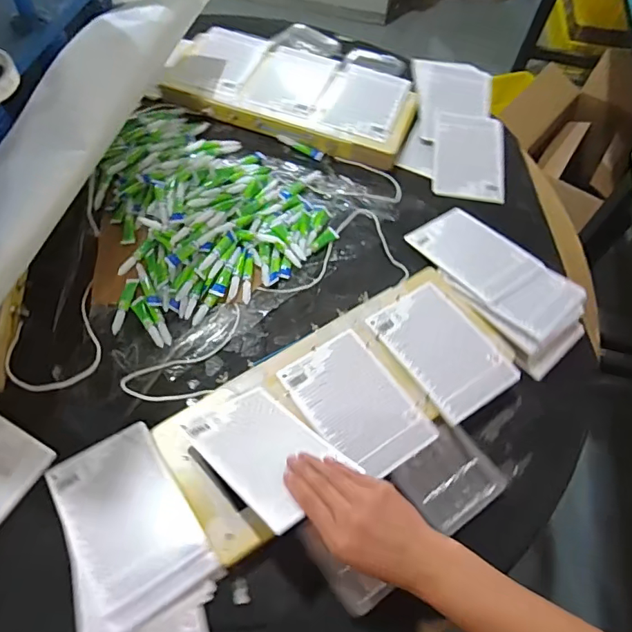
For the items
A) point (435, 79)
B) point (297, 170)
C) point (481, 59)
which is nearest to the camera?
point (297, 170)

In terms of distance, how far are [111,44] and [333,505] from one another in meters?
0.633

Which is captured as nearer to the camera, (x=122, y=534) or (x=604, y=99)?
(x=122, y=534)

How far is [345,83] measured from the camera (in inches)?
33.80

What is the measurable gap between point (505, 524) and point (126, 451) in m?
0.441

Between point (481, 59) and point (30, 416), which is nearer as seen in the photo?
point (30, 416)

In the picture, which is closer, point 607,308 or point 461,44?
point 607,308

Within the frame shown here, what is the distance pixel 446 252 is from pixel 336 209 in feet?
0.590

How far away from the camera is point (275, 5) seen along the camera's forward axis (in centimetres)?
244.4

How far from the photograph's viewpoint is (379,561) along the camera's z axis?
0.385 meters

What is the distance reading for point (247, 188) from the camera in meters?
0.740

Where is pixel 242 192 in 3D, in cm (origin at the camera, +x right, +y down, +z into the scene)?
(-11.0, -18.5, 73.3)

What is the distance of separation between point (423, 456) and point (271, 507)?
0.220 meters

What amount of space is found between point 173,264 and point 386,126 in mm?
427

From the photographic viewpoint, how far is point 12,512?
19.96 inches

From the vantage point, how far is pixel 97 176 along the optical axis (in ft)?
2.465

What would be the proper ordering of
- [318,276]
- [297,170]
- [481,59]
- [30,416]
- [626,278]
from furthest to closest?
[481,59] > [626,278] > [297,170] > [318,276] > [30,416]

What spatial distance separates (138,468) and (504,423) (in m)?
0.442

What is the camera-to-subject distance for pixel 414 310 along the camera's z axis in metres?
0.638

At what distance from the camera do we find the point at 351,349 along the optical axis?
59.9 cm

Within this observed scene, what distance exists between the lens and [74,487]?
513 mm

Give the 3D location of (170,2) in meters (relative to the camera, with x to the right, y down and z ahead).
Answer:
(-0.216, -0.464, 0.731)

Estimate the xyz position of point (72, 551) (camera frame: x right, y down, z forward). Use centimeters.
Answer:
(-25.0, 24.2, 48.4)
